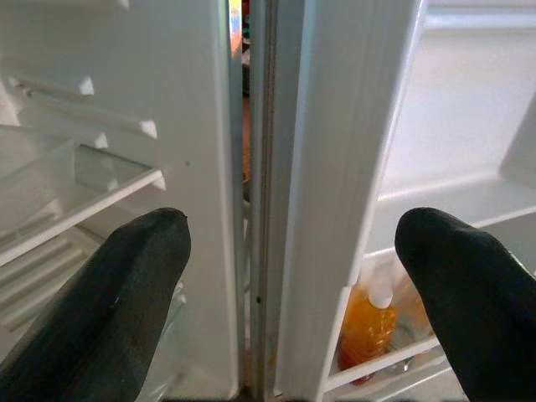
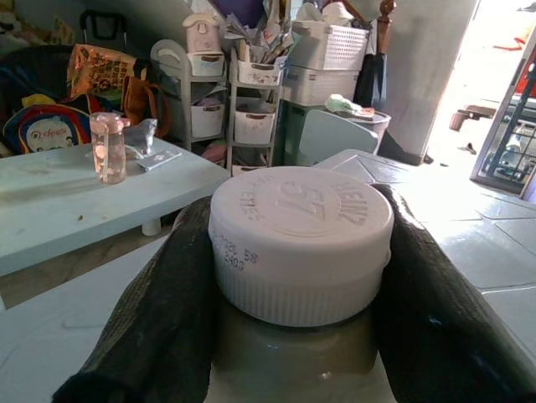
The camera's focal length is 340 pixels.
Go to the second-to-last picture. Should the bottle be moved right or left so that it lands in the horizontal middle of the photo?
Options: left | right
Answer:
left
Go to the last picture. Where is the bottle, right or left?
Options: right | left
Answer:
left
